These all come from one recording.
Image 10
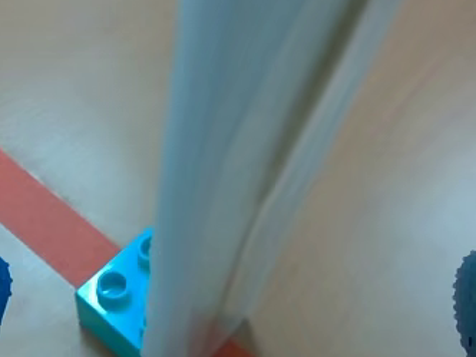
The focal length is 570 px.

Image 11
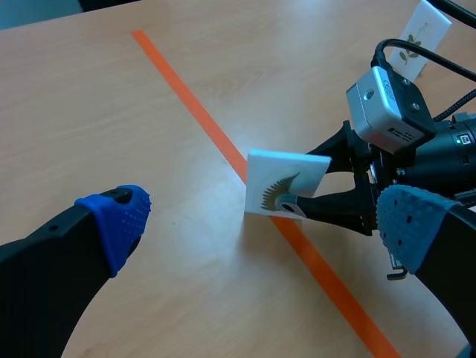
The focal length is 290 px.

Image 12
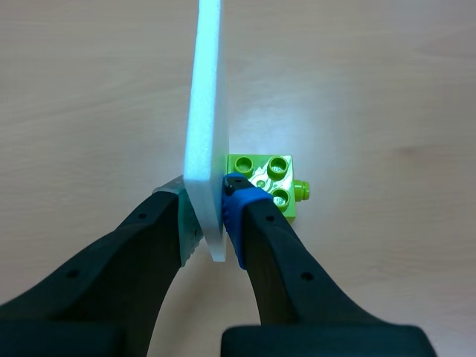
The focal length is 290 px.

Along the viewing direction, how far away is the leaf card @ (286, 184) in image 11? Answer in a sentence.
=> The image puts the leaf card @ (286, 184) in image 11 at a depth of 253 mm.
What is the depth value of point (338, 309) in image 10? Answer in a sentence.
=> The image puts point (338, 309) in image 10 at a depth of 173 mm.
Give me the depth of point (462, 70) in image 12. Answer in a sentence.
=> The distance between the camera and point (462, 70) in image 12 comes out to 228 mm.
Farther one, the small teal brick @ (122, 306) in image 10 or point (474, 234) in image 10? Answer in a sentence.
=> Of the small teal brick @ (122, 306) in image 10 and point (474, 234) in image 10, the camera is farther from point (474, 234) in image 10.
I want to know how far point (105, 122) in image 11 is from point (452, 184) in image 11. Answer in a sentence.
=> The straight-line distance between point (105, 122) in image 11 and point (452, 184) in image 11 is 355 mm.
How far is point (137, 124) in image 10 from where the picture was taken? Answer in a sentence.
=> Looking through the camera, point (137, 124) in image 10 is about 197 mm away.
